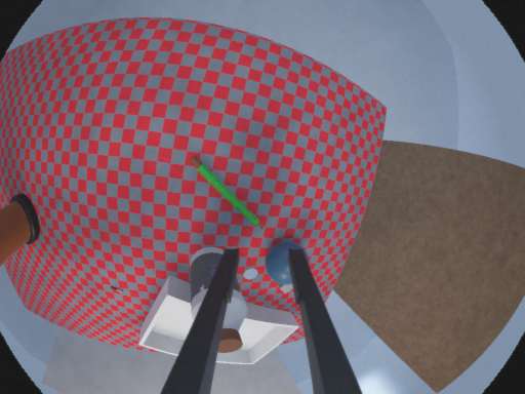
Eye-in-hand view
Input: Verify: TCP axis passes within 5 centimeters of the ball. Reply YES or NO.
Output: NO
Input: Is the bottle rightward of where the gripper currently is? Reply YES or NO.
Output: NO
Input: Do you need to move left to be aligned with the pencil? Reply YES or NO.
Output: YES
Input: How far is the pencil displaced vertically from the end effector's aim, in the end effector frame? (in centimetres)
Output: up by 0.2
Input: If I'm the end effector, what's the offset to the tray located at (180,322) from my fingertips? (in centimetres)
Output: left by 15.9, down by 24.9 and forward by 10.7
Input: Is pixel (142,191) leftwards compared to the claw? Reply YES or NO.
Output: YES
